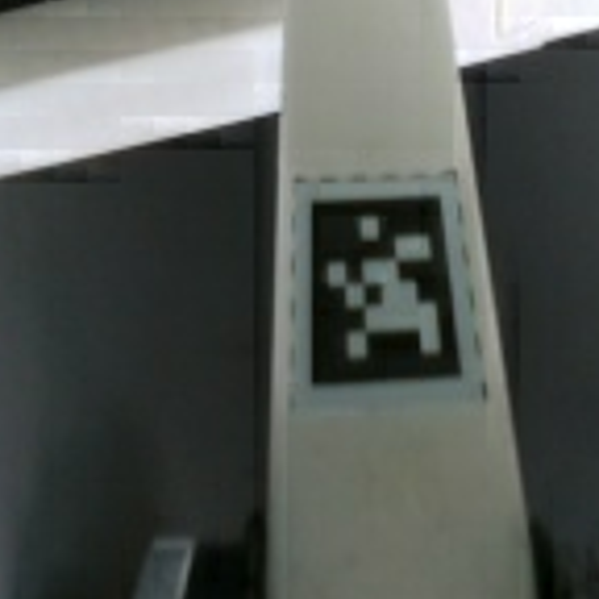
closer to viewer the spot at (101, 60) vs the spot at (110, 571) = spot at (101, 60)
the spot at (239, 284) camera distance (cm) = 31.2
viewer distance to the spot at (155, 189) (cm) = 28.9
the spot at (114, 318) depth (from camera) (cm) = 32.1
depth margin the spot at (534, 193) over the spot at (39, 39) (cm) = 4.7
